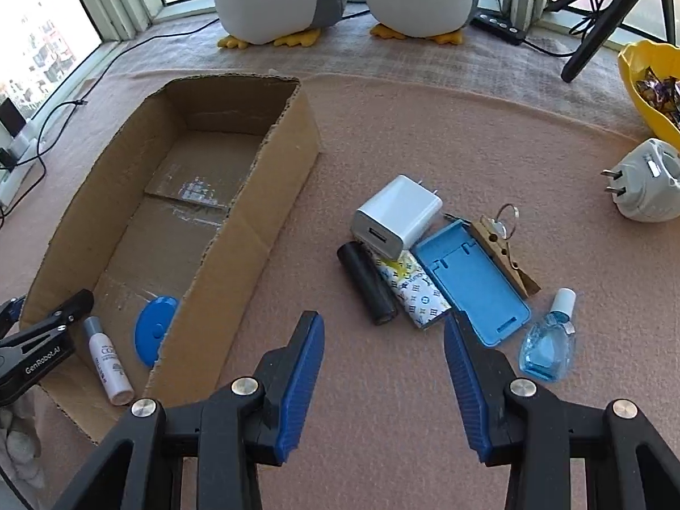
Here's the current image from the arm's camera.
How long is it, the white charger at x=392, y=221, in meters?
0.050 meters
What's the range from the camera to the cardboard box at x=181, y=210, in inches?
9.8 inches
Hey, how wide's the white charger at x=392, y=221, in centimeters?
3.6 centimeters
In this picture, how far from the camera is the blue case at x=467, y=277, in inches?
8.1 inches
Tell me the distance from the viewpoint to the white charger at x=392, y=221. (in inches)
7.6 inches
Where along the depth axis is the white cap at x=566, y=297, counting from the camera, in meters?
0.183 meters
